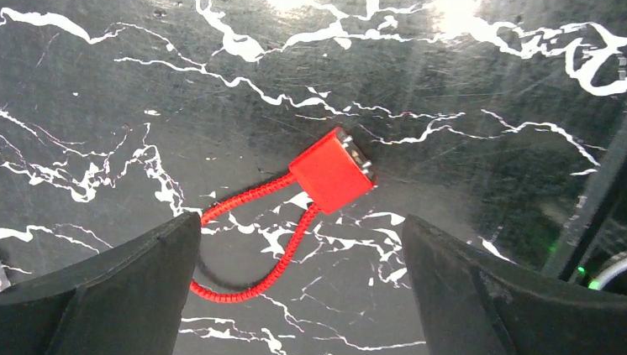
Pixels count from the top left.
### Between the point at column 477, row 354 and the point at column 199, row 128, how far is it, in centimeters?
Roughly 16.5 cm.

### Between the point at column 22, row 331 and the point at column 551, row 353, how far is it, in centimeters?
Roughly 8.6 cm.

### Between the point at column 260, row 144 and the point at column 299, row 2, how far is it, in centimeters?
Roughly 7.3 cm.

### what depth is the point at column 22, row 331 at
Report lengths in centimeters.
5.5 cm, roughly.

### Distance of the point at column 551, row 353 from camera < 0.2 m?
yes

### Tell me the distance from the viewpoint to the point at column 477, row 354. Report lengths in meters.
Somewhere near 0.086 m.

